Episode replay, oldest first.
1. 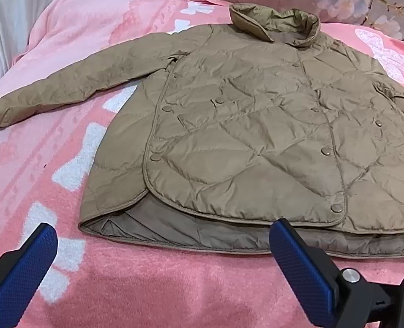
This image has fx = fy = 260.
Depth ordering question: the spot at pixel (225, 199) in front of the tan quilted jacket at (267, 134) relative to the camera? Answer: Yes.
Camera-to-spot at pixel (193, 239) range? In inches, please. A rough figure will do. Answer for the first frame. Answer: About 9 inches.
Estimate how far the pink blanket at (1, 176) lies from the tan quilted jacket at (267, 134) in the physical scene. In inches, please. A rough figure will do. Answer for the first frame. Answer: About 14 inches.
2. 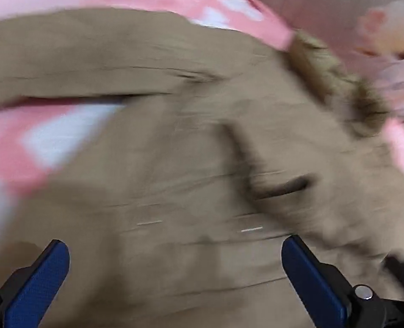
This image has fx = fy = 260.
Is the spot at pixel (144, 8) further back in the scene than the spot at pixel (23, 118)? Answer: Yes.
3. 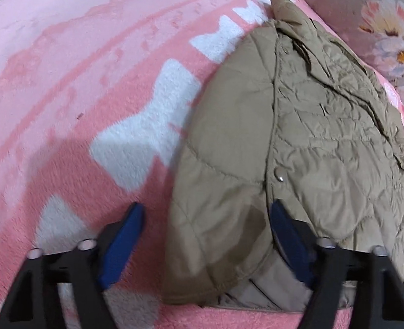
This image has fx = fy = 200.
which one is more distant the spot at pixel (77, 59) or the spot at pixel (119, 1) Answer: The spot at pixel (119, 1).
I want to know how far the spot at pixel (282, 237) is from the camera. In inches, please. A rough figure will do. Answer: About 4 inches.
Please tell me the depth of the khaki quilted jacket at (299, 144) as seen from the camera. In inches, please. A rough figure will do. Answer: About 7 inches.
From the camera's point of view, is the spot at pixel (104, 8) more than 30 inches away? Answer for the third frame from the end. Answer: No.
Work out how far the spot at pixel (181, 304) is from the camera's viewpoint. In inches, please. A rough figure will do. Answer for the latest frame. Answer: About 4 inches.
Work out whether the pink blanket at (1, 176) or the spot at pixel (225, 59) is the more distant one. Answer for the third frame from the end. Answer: The spot at pixel (225, 59).
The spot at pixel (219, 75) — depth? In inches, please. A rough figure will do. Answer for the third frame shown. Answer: About 7 inches.
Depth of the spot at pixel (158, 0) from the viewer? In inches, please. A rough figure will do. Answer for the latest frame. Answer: About 8 inches.
